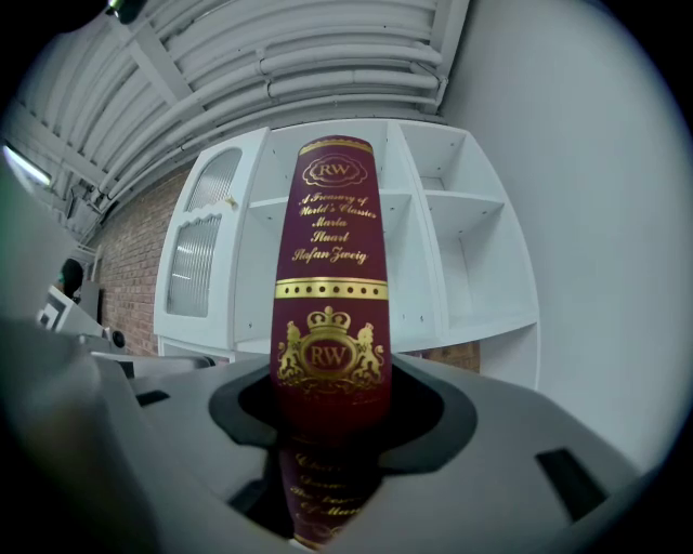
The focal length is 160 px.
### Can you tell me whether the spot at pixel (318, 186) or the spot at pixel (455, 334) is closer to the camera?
The spot at pixel (318, 186) is the nearer one.

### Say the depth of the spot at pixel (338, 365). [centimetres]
It's 6.0 cm away.

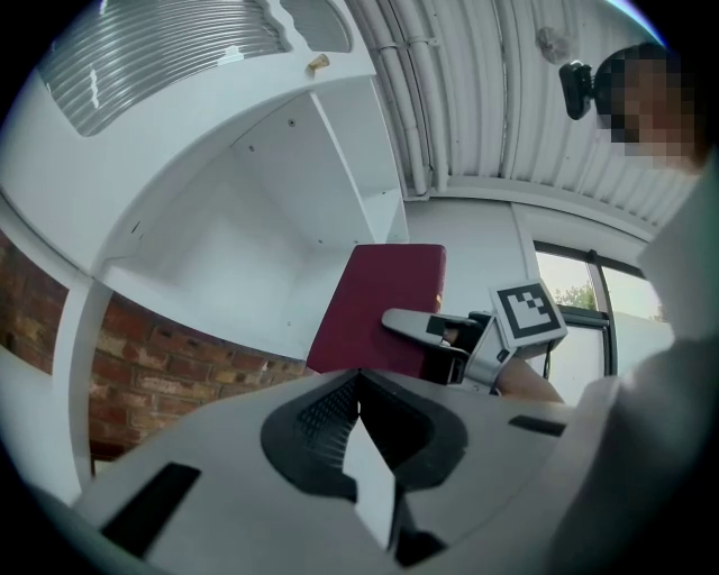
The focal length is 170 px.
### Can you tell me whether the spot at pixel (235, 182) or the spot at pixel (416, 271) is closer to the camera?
The spot at pixel (416, 271) is the nearer one.

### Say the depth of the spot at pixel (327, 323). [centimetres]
It's 25.0 cm away.

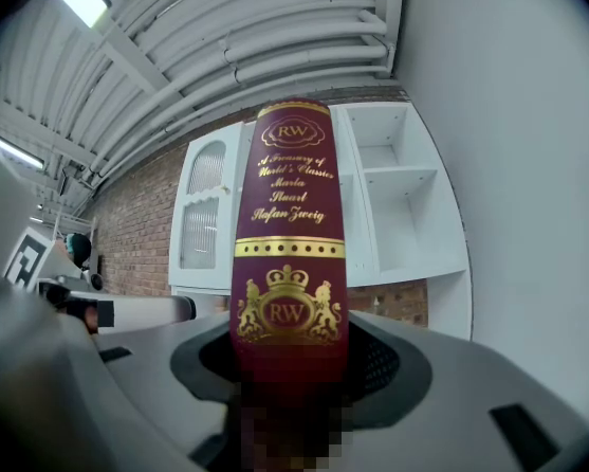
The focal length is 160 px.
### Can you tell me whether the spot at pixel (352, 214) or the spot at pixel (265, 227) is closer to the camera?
The spot at pixel (265, 227) is the nearer one.

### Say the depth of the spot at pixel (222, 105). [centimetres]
It's 113.4 cm away.

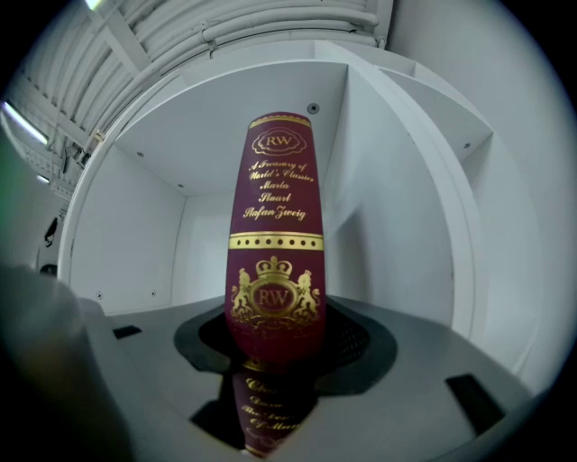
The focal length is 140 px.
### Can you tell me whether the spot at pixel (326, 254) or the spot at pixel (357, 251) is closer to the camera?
The spot at pixel (357, 251) is the nearer one.

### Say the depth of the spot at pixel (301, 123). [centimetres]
It's 8.1 cm away.

